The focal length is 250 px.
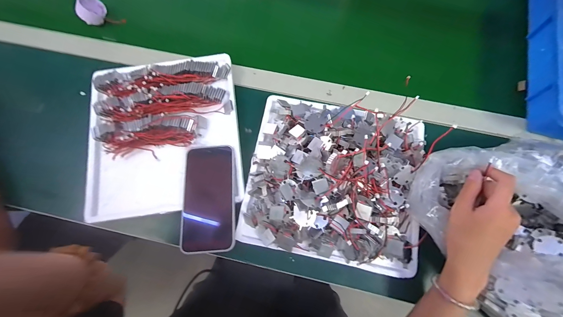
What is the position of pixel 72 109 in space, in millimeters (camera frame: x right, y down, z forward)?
(-423, -99, 495)

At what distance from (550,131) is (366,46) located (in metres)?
0.392

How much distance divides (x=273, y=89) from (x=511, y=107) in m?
0.446

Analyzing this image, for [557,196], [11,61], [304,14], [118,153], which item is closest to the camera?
[557,196]

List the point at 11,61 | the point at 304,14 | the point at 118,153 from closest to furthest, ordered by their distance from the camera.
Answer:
1. the point at 118,153
2. the point at 11,61
3. the point at 304,14

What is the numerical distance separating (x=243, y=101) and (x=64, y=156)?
378 millimetres

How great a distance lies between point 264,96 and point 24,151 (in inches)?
18.35

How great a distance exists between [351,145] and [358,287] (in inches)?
8.62

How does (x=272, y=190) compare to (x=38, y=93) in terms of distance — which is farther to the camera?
(x=38, y=93)

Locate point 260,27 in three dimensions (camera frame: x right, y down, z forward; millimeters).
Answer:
(-125, -789, 1472)

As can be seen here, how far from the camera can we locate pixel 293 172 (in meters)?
0.358

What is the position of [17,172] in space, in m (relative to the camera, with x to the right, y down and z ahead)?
(-0.492, 0.027, 0.457)

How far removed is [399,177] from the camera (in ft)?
1.177

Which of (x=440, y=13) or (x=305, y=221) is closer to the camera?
(x=305, y=221)

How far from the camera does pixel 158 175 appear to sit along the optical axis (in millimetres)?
408

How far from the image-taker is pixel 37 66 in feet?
1.543

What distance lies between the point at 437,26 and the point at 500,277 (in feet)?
1.642

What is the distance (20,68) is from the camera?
0.455 metres

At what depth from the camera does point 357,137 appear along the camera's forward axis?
347 millimetres

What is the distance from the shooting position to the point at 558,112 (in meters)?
0.364

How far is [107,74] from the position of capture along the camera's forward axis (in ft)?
1.423

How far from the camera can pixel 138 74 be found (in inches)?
17.16
